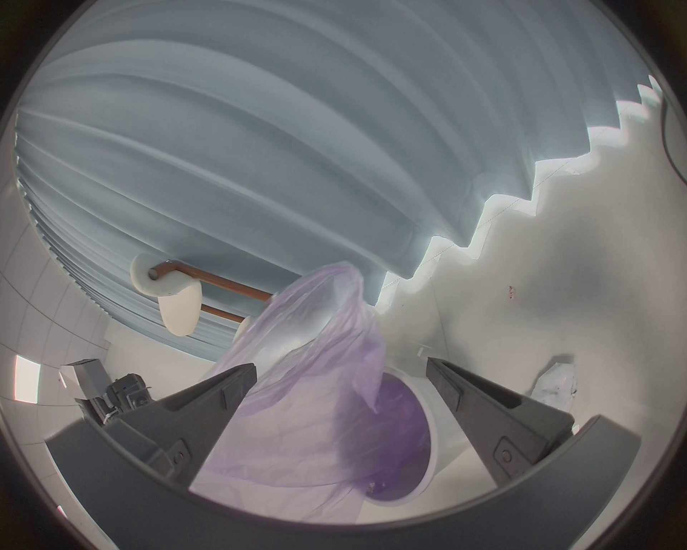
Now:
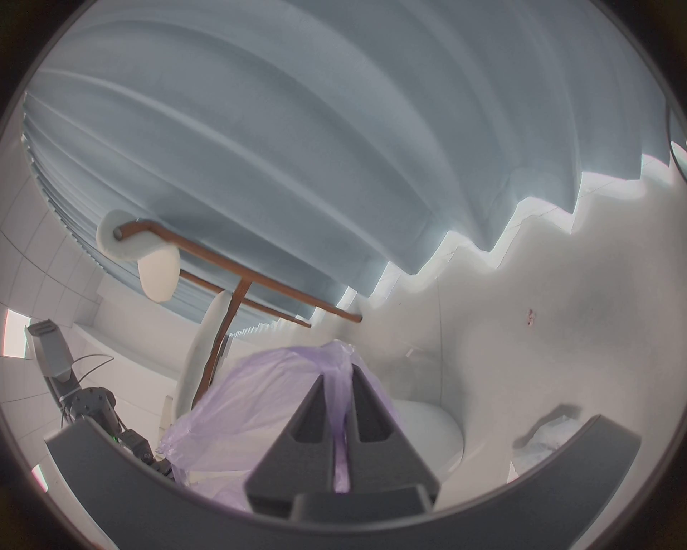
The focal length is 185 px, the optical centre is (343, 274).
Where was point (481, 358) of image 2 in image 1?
[478, 335]
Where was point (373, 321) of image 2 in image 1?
[382, 325]
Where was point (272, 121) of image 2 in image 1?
[280, 172]
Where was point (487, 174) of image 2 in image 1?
[453, 185]
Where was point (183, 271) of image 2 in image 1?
[203, 305]
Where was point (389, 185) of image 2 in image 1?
[377, 209]
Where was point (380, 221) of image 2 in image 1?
[374, 238]
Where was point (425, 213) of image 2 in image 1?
[410, 225]
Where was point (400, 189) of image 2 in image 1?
[386, 210]
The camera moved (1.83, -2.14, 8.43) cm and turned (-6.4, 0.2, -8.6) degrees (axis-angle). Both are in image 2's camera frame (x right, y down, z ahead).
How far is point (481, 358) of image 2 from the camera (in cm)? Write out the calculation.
Match in image 1: (478, 335)
Lens distortion: too large to triangulate
Depth: about 29.3 cm
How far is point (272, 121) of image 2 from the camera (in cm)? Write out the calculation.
Match in image 1: (280, 172)
Lens distortion: too large to triangulate
Depth: about 24.1 cm
